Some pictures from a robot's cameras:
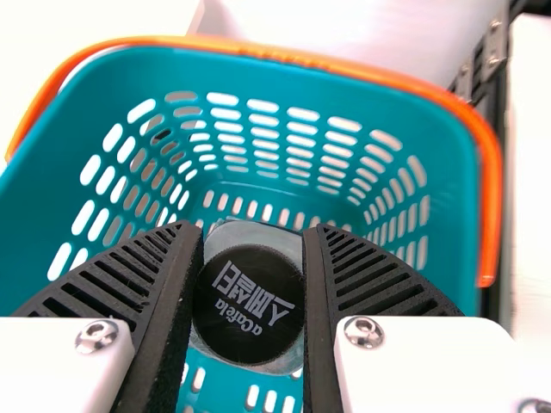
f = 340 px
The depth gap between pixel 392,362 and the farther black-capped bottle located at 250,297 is 1.8in.
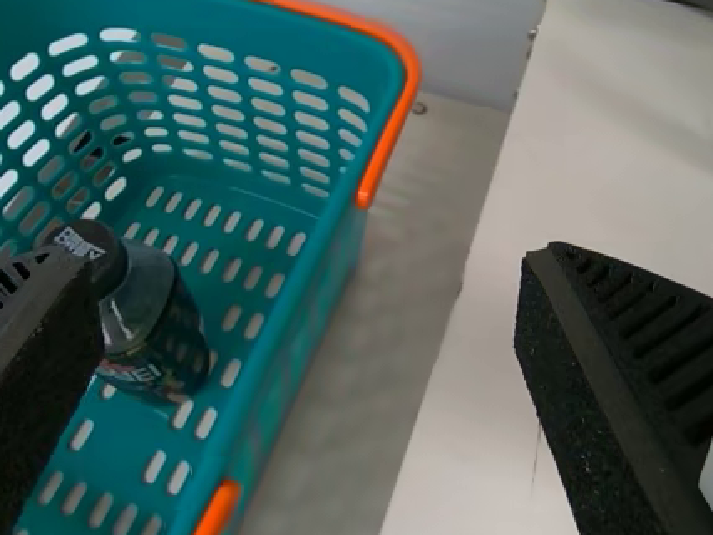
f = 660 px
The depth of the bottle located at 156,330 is 13.8in.
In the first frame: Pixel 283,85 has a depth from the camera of 9.7in.
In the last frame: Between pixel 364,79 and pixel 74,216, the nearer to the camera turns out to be pixel 364,79.
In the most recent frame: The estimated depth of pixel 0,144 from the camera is 15.6in.
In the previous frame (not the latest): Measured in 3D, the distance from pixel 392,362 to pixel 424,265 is 6.4in.
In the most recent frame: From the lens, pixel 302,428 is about 17.6in away.
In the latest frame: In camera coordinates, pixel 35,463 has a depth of 3.9in.
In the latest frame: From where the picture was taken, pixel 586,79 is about 15.5in away.
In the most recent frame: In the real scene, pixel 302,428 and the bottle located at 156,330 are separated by 5.5in, point to point.
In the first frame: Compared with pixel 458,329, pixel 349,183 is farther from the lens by 10.5in.
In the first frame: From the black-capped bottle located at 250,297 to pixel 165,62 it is 8.0in.
